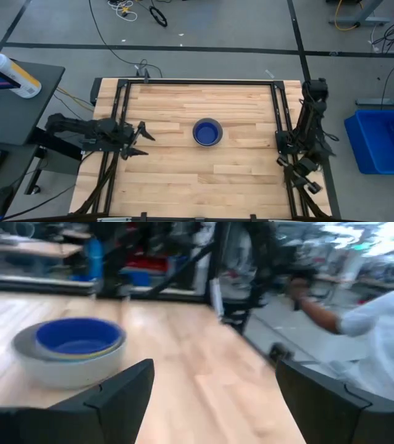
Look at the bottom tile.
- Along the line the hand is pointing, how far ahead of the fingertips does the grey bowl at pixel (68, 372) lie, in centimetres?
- 14.1 centimetres.
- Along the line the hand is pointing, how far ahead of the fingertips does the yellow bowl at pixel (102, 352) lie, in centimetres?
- 17.7 centimetres.
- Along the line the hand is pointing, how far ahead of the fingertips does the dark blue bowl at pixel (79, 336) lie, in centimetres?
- 25.1 centimetres.
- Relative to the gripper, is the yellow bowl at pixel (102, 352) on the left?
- Yes.
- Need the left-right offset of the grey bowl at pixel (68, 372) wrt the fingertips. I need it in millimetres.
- Left by 190 millimetres.
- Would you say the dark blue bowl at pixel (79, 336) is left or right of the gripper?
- Left.
